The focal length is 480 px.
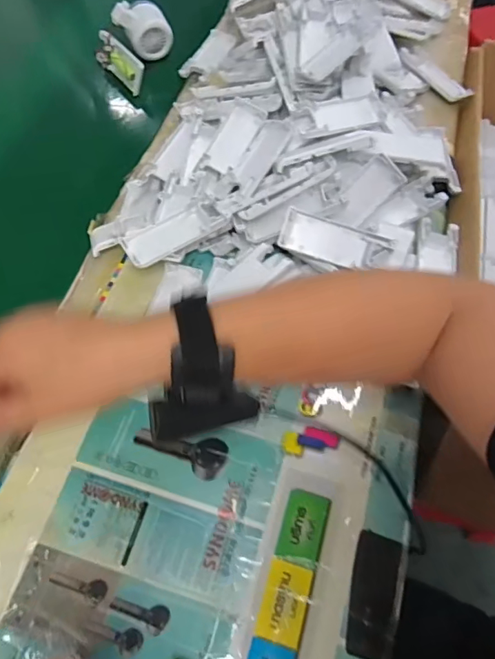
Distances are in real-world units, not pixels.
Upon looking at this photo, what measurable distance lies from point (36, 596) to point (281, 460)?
8.20 inches

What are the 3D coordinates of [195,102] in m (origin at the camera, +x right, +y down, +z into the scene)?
(-0.062, -0.272, 0.574)

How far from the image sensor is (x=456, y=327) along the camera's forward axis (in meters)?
0.273

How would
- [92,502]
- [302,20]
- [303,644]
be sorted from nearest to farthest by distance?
1. [303,644]
2. [92,502]
3. [302,20]

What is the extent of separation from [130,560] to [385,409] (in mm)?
239

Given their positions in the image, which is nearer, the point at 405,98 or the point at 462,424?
the point at 462,424

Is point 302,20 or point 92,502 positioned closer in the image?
point 92,502

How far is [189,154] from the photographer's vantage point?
1.706ft

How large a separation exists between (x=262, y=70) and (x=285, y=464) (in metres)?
0.483

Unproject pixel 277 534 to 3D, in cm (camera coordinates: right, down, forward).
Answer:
(2.3, 15.9, 37.7)

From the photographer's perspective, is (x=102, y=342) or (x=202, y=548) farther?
(x=202, y=548)

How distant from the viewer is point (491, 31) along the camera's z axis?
1.131 meters

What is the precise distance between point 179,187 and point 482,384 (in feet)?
1.173

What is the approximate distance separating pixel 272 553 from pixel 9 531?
0.666 feet

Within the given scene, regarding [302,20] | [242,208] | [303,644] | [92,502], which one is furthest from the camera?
[302,20]

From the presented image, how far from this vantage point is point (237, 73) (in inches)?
23.63

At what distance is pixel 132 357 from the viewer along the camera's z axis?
0.279m

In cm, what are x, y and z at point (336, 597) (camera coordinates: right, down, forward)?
(6.5, 19.5, 35.5)

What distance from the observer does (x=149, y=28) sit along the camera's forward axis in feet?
2.111

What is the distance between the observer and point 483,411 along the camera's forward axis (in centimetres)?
25.8

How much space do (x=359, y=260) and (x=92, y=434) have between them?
28.5cm

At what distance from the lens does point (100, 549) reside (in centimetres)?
37.2

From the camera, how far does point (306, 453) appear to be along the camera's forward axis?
40.4 cm
